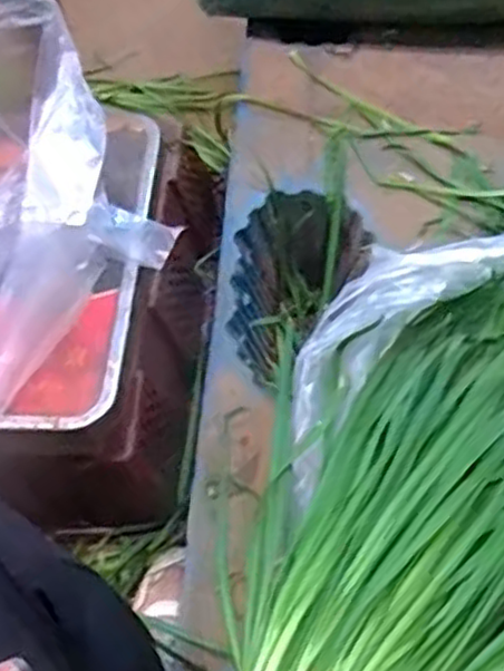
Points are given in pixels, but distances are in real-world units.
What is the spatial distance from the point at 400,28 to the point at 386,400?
53.6cm

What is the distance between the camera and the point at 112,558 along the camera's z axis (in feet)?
2.623

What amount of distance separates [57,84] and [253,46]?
41.5 centimetres

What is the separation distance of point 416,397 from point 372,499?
0.302 ft

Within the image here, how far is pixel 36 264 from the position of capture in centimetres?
58.9

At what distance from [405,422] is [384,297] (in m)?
0.097

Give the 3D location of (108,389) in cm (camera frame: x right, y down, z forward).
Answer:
(-11.2, 4.2, 62.6)

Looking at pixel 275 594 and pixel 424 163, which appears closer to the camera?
pixel 275 594

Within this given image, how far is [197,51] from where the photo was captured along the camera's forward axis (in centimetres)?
114.8

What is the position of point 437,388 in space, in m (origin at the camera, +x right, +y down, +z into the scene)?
(0.129, 0.036, 0.529)

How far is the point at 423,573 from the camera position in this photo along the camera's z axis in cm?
42.4

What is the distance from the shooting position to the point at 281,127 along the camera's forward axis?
0.828 metres

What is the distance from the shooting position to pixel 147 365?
77.5 cm

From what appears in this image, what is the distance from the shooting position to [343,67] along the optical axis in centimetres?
89.2

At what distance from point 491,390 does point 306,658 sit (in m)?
0.229

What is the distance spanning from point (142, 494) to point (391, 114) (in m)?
0.495

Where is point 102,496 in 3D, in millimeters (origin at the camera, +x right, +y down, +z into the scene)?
(-144, 155, 776)

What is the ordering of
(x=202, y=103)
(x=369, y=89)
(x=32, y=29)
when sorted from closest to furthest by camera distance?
(x=32, y=29)
(x=369, y=89)
(x=202, y=103)

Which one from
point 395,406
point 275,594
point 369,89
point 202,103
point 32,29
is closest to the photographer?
point 275,594

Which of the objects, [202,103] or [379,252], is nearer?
[379,252]

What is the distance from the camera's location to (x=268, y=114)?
0.840 m

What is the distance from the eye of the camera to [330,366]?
563mm

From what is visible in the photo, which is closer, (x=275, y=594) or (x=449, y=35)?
(x=275, y=594)
